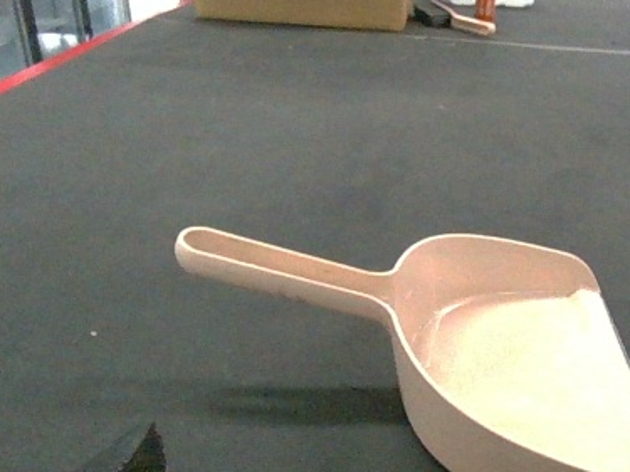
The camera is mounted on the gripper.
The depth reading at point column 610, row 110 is ninety-seven centimetres.
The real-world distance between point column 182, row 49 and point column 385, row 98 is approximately fifty-two centimetres.
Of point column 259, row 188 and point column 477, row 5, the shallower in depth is point column 259, row 188.
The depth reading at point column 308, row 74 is one hundred eighteen centimetres.
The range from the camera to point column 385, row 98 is one hundred four centimetres.
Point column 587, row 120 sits ninety-three centimetres from the camera.
